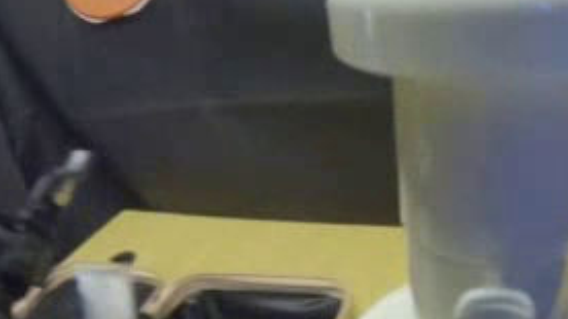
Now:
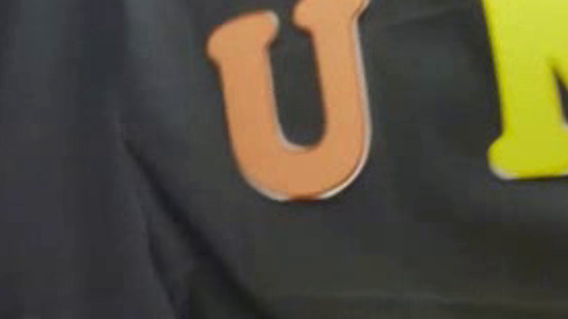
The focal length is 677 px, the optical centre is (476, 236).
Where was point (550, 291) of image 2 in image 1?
[333, 86]
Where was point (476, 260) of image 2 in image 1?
[265, 61]
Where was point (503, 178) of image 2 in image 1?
out of view
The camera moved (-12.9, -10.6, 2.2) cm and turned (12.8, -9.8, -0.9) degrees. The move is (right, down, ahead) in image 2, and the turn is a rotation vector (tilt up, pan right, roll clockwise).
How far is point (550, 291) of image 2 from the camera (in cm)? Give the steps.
Match in image 1: (333, 86)
Lens distortion: too large to triangulate
Depth by eye ≈ 86.5 cm
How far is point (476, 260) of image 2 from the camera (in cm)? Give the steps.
Match in image 1: (265, 61)
Lens distortion: too large to triangulate
Depth by eye ≈ 90.4 cm
